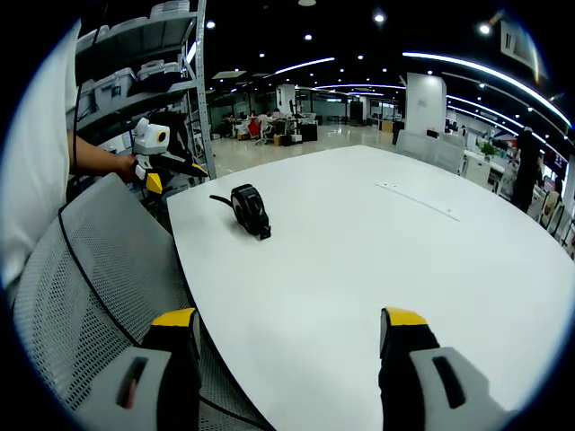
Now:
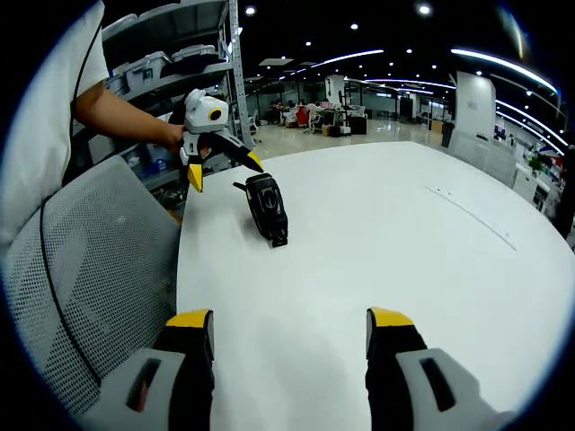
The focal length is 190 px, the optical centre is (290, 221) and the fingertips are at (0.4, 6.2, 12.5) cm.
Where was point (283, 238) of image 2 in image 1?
[268, 232]
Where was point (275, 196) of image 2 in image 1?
[258, 200]
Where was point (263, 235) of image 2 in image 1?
[250, 232]
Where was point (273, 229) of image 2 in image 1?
[258, 226]
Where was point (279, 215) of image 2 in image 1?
[261, 215]
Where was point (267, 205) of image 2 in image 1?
[254, 207]
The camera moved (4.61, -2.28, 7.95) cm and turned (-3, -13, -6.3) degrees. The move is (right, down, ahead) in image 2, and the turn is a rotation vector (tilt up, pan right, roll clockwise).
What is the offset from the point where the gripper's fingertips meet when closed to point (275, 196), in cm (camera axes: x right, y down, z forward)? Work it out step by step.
Match in image 1: (258, 200)
Lens distortion: small
Corrected for the turn = (258, 200) rotated by (3, 13, 6.3) degrees = (304, 189)
Parallax in x = 304 − 275 = 29 px
Pixels from centre = 304 − 290 = 14 px
Depth = (focal length × move right − pixels from centre × move ahead) ÷ parallax = (190 × 4.61 − 14 × 7.95) ÷ 29 = (875.9 − 111.3) ÷ 29 = 764.6 ÷ 29 = 26.4 cm
Right of the camera = (x − centre x) × depth ÷ focal length = (275 − 290) × 26.4 ÷ 190 = -2.1 cm
Down from the camera = (y − centre y) × depth ÷ focal length = (196 − 221) × 26.4 ÷ 190 = -3.5 cm
Offset = (right, down, depth) − fingertips = (-2.1, -3.5, 26.4) − (0.4, 6.2, 12.5) = (-2.5, -9.7, 13.9) cm
Between the fingers? no
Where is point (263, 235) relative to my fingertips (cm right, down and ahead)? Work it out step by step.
Match in image 1: (250, 232)
Lens distortion: small
Corrected for the turn = (250, 232) rotated by (3, 13, 6.3) degrees = (293, 220)
Parallax in x = 293 − 263 = 30 px
Pixels from centre = 293 − 290 = 3 px
Depth = (focal length × move right − pixels from centre × move ahead) ÷ parallax = (190 × 4.61 − 3 × 7.95) ÷ 30 = (875.9 − 23.85) ÷ 30 = 852.05 ÷ 30 = 28.4 cm
Right of the camera = (x − centre x) × depth ÷ focal length = (263 − 290) × 28.4 ÷ 190 = -4.0 cm
Down from the camera = (y − centre y) × depth ÷ focal length = (235 − 221) × 28.4 ÷ 190 = 2.1 cm
Offset = (right, down, depth) − fingertips = (-4.0, 2.1, 28.4) − (0.4, 6.2, 12.5) = (-4.4, -4.1, 15.9) cm
Between the fingers? no
